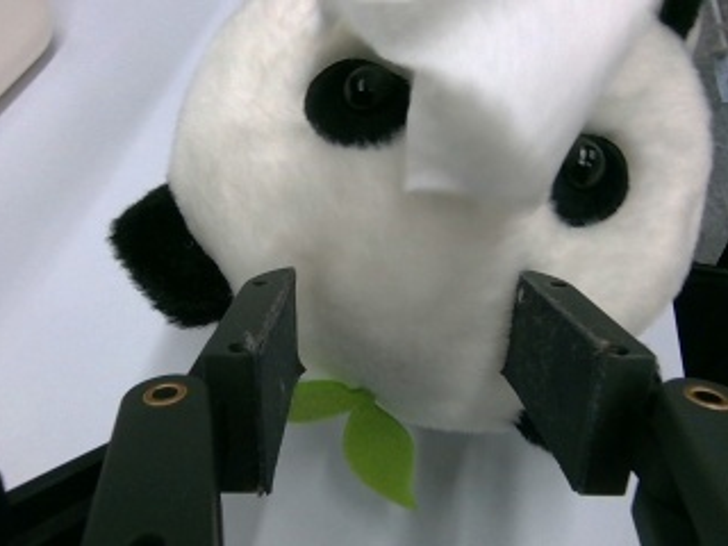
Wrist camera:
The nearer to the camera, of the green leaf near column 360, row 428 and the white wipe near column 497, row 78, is the white wipe.
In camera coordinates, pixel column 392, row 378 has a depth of 12 centimeters.
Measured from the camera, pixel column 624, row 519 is 14 centimeters away.
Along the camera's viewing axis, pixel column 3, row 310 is 19 centimeters out.
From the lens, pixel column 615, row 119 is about 11 centimeters away.
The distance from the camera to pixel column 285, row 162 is 11 centimeters.
